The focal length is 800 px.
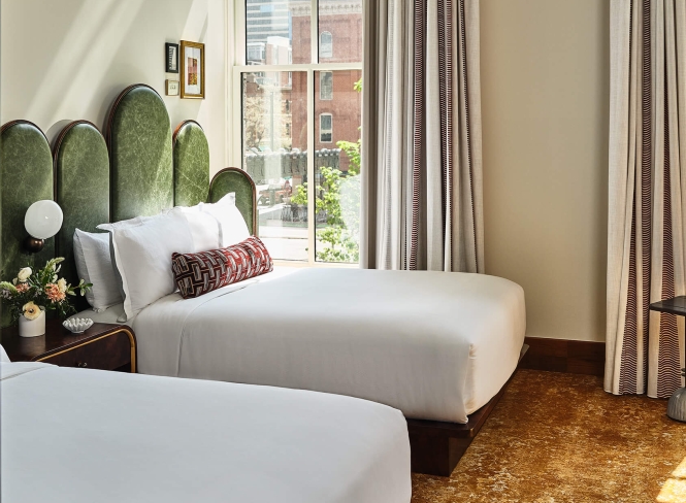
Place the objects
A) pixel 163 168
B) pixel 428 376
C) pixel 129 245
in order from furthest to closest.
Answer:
pixel 163 168 → pixel 129 245 → pixel 428 376

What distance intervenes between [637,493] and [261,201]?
131 inches

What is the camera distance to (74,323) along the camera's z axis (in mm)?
3500

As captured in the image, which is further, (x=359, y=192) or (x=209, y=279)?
(x=359, y=192)

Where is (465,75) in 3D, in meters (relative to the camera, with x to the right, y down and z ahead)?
(0.74, -1.06, 4.80)

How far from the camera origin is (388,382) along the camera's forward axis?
3253 millimetres

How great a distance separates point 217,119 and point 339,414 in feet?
12.0

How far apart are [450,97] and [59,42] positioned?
221 cm

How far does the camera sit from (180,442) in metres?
2.02

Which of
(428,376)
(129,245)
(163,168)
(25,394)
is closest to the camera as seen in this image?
(25,394)

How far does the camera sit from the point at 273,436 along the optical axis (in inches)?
80.8

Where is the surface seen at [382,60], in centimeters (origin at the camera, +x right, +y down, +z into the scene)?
(25, -120, 500)

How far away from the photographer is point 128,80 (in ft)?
14.7

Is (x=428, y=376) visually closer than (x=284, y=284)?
Yes

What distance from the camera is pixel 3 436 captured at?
2.07m

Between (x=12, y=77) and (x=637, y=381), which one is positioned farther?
(x=637, y=381)

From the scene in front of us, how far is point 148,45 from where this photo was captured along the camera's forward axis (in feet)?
15.3

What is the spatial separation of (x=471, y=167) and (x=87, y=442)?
3.30 metres

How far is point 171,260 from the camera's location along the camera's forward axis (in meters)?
4.02

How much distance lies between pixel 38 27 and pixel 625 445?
3.31m

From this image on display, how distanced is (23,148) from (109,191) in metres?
0.73

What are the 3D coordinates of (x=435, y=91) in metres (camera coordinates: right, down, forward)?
(0.55, -0.96, 4.78)

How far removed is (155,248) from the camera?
155 inches
